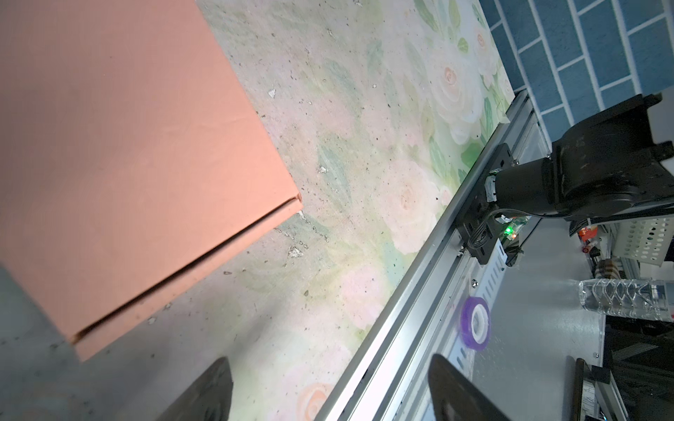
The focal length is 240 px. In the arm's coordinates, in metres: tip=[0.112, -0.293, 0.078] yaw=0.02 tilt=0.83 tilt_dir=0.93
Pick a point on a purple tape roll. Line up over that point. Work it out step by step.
Purple tape roll: pixel (476, 324)
Where the gripper would land: (263, 331)
Gap right in the image ≈ 0.247 m
Gap up in the image ≈ -0.023 m, ignoring height (the point only appears above the landing spot because of the viewpoint)
Image right, in the arm's axes = (cos(yaw), sin(yaw)) = (cos(0.02), sin(0.02)) = (1.000, 0.020)
Image up, in the arm's axes = (-sin(yaw), cos(yaw)) = (-0.020, 1.000)
Move = gap right × image right + gap up × image up = 0.247 × (1.000, 0.020) + (-0.023) × (-0.020, 1.000) = (0.247, -0.018) m
Target = tip + move = (0.112, -0.293) + (0.247, -0.018) = (0.359, -0.311) m
Length of the move = √(0.247² + (-0.018)²) = 0.248 m
Lined up already (within 0.02 m)? 0.248 ≥ 0.02, so no
